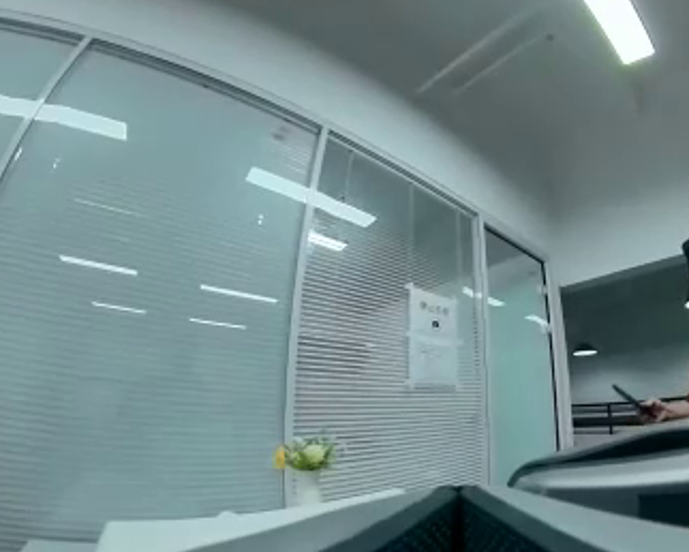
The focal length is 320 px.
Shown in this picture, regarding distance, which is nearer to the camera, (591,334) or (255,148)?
(255,148)

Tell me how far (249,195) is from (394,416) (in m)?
1.049

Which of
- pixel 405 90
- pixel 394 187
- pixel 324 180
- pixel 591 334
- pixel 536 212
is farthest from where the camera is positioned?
pixel 591 334

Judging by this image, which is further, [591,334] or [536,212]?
[591,334]

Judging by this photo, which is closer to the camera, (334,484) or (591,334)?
(334,484)

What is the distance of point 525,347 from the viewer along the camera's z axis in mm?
1897

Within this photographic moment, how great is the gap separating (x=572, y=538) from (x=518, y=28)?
2584 millimetres

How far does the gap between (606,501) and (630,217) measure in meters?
2.845

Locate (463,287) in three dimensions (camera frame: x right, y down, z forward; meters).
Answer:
(0.649, 0.057, 1.704)

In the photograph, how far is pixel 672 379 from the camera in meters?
3.173

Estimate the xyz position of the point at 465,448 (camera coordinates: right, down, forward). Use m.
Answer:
(0.559, 0.854, 1.369)

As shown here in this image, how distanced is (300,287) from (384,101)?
4.156ft

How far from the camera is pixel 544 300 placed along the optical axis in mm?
2176

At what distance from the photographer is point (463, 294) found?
1.691 metres

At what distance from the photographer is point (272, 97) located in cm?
143.1

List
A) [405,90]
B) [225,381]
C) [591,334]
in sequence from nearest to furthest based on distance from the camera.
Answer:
[225,381] < [405,90] < [591,334]

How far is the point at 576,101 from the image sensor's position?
219.4 cm

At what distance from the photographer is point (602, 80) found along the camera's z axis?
192.5 centimetres

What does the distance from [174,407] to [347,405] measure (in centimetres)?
59.7

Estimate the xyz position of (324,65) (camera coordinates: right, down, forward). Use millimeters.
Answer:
(-164, -1143, 1689)

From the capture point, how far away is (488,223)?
6.529 feet

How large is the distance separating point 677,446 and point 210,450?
113.9cm

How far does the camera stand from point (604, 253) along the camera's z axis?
201.5cm
